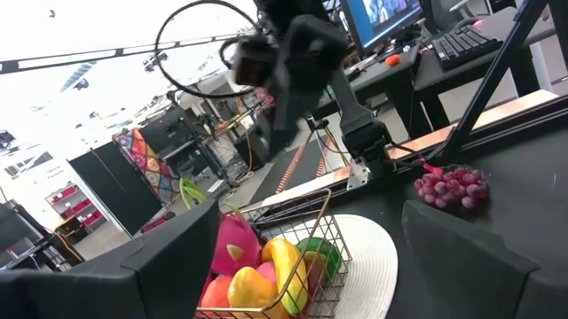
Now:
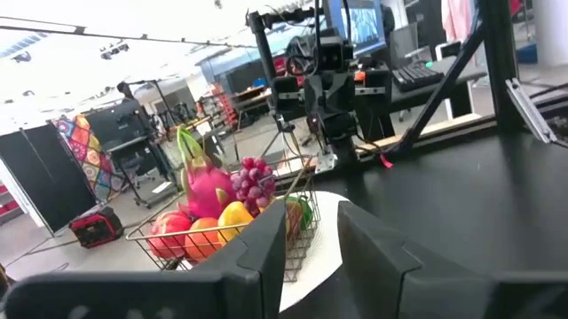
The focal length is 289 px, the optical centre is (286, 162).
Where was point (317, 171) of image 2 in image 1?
[348, 188]
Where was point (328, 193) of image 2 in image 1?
[361, 218]
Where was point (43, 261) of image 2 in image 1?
hidden
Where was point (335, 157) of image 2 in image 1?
[367, 169]
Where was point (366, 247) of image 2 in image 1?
on the gripper
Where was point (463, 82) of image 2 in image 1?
[526, 47]
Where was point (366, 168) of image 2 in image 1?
[406, 180]
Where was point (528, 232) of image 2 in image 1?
out of view
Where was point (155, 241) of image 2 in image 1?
hidden
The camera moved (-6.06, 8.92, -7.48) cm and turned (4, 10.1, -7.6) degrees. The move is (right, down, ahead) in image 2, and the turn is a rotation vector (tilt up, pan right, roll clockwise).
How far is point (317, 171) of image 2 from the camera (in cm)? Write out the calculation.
Same point in image 1: (348, 188)
Lens distortion: small
Corrected for the turn = (348, 188) rotated by (-4, -10.1, 7.6) degrees = (291, 212)
Disparity in y = 212 - 171 = 41 px
Pixels from centre = 212 - 162 = 50 px
Depth = (focal length · move down - pixels from centre · move ahead) / disparity = (289 · 8.92 - 50 · (-7.48)) / 41 = (2577.88 - (-374)) / 41 = 2951.88 / 41 = 72.0 cm
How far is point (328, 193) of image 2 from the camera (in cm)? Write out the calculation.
Same point in image 1: (361, 218)
Lens distortion: small
Corrected for the turn = (361, 218) rotated by (-4, -10.1, 7.6) degrees = (300, 243)
Disparity in y = 243 - 193 = 50 px
Pixels from centre = 243 - 162 = 81 px
Depth = (focal length · move down - pixels from centre · move ahead) / disparity = (289 · 8.92 - 81 · (-7.48)) / 50 = (2577.88 - (-605.88)) / 50 = 3183.76 / 50 = 63.7 cm
